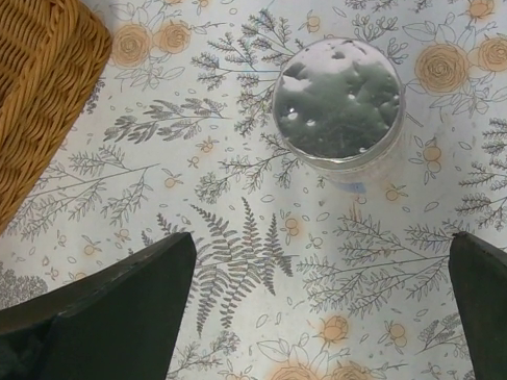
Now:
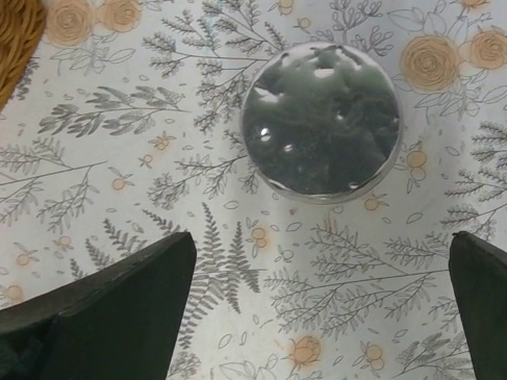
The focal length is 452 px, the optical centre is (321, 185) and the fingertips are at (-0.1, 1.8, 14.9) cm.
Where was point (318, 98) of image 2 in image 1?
[333, 82]
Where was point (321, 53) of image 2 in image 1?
[335, 47]
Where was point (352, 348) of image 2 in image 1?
[377, 326]
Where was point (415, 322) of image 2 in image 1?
[435, 302]
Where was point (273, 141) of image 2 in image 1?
[297, 117]
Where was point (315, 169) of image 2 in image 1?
[332, 138]
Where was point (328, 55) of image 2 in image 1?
[341, 48]
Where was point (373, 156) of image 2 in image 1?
[378, 126]
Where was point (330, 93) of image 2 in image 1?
[343, 77]
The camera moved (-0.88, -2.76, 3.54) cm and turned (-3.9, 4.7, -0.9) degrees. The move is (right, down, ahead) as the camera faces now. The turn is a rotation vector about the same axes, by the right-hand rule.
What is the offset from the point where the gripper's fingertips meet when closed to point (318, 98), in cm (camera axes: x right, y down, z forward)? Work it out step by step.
Same point in image 1: (333, 82)
Lens distortion: small
With the camera's turn undone = (333, 82) rotated by (3.9, -4.7, 0.9) degrees = (298, 49)
Parallax in y = 49 - 98 = -49 px
Pixels from centre = 49 - 185 = -136 px
Depth = (focal length * move down - pixels from centre * move ahead) / parallax = (452 * (-2.76) - (-136) * 3.54) / (-49) = (-1247.52 - (-481.44)) / (-49) = -766.08 / (-49) = 15.6 cm
Right of the camera = (x - centre x) * depth / focal length = (318 - 321) * 15.6 / 452 = -0.1 cm
Down from the camera = (y - centre y) * depth / focal length = (98 - 185) * 15.6 / 452 = -3.0 cm
Offset = (right, down, depth) - fingertips = (-0.1, -3.0, 15.6) - (-0.1, 1.8, 14.9) = (0.0, -4.8, 0.7) cm
Between the fingers? no
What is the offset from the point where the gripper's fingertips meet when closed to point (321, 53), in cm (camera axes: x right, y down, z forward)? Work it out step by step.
Same point in image 1: (335, 47)
Lens distortion: small
With the camera's turn undone = (335, 47) rotated by (3.9, -4.7, 0.9) degrees = (300, 12)
Parallax in y = 12 - 53 = -41 px
Pixels from centre = 12 - 185 = -173 px
Depth = (focal length * move down - pixels from centre * move ahead) / parallax = (452 * (-2.76) - (-173) * 3.54) / (-41) = (-1247.52 - (-612.42)) / (-41) = -635.1 / (-41) = 15.5 cm
Right of the camera = (x - centre x) * depth / focal length = (321 - 321) * 15.5 / 452 = 0.0 cm
Down from the camera = (y - centre y) * depth / focal length = (53 - 185) * 15.5 / 452 = -4.5 cm
Offset = (right, down, depth) - fingertips = (0.0, -4.5, 15.5) - (-0.1, 1.8, 14.9) = (0.1, -6.3, 0.6) cm
Between the fingers? no
